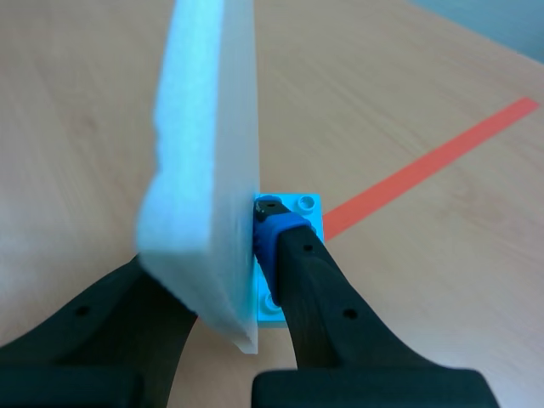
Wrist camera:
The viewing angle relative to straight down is 38°.
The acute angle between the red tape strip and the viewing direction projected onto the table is 54°.
